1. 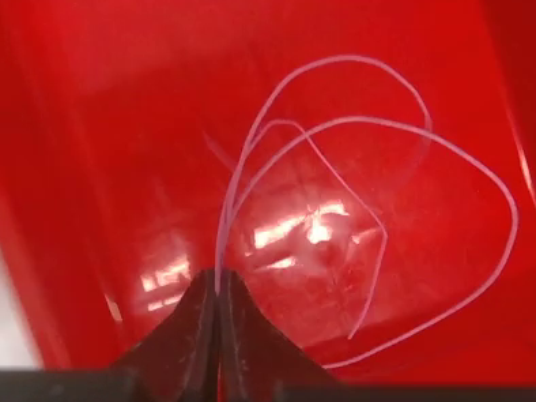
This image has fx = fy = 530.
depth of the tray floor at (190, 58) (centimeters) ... 29.5
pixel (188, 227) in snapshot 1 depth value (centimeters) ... 29.6
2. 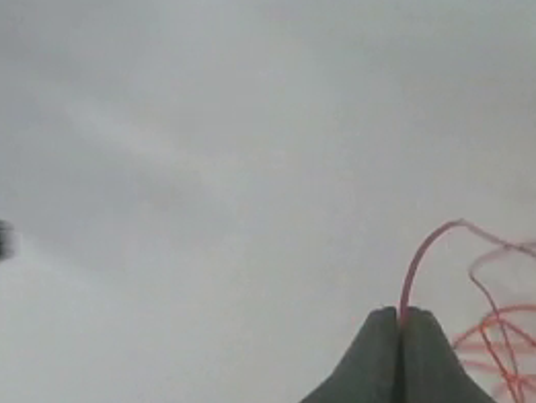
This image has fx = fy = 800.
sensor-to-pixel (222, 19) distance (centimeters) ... 41.0
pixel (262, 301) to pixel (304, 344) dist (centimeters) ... 3.0
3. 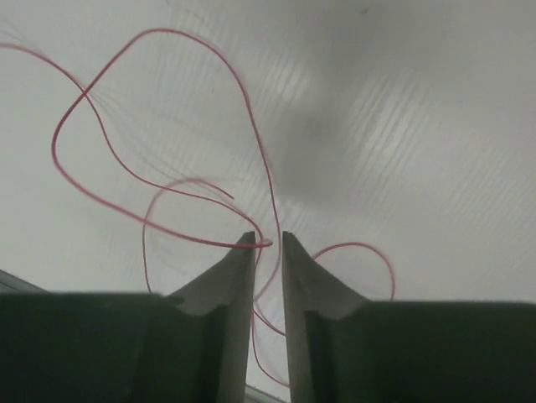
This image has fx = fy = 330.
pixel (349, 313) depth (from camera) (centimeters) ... 3.8
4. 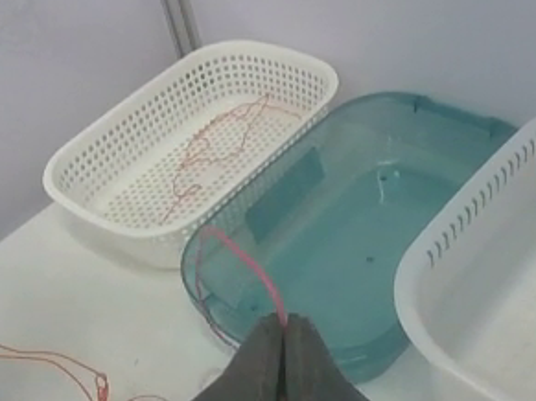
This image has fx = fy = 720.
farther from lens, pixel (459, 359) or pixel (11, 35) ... pixel (11, 35)
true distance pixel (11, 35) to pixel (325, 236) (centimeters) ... 45.4
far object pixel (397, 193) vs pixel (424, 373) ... pixel (397, 193)
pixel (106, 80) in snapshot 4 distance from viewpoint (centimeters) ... 102.3
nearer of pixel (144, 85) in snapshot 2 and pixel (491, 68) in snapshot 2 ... pixel (491, 68) in snapshot 2
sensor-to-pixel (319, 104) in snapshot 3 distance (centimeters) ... 17.0
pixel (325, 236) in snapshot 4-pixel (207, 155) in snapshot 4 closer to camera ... pixel (325, 236) in snapshot 4
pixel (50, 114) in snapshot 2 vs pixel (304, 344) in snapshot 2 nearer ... pixel (304, 344) in snapshot 2
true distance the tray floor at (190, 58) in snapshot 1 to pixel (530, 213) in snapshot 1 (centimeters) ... 21.2
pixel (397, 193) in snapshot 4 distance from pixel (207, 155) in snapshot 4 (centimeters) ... 25.9
